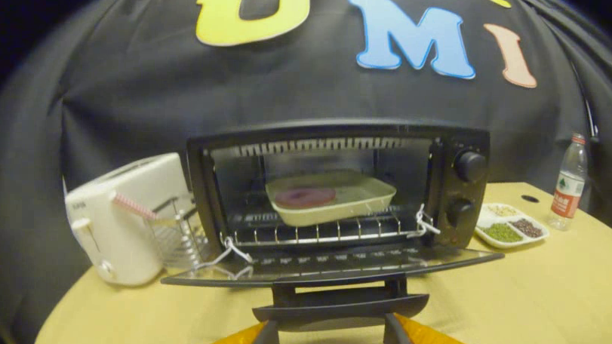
| nearest pick (the point at <400, 237>, the point at <427, 84>) | The point at <400, 237>. |
| deeper of the point at <505, 176> and the point at <487, 133> | The point at <505, 176>. |
| spatial distance the point at <340, 309> to the point at <427, 84> | 62.7 cm. |
| the point at <488, 145> z-depth | 22.7 cm. |
| the point at <505, 176> / the point at <487, 133> distance | 54.7 cm. |
| sensor-to-point at <394, 314> distance | 11.9 cm. |
| the point at <394, 314> / the point at <400, 237> distance | 17.3 cm. |
